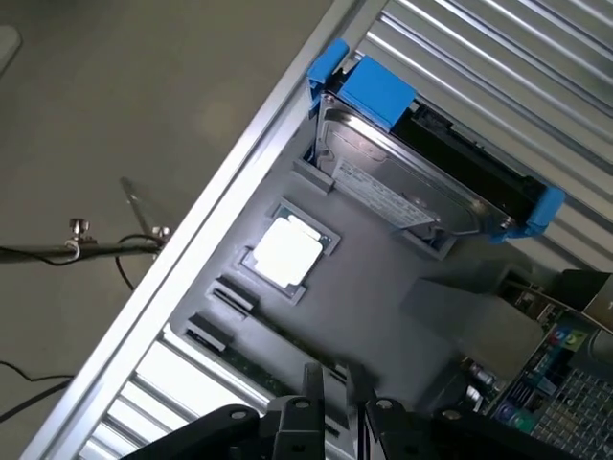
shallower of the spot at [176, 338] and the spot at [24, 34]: The spot at [176, 338].
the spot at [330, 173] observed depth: 259 mm.
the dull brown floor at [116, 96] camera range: 1181 mm.
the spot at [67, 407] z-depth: 300 mm.
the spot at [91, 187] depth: 1166 mm.
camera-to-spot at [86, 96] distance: 1184 mm.
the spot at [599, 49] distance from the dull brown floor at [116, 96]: 1243 mm.
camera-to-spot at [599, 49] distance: 312 mm.
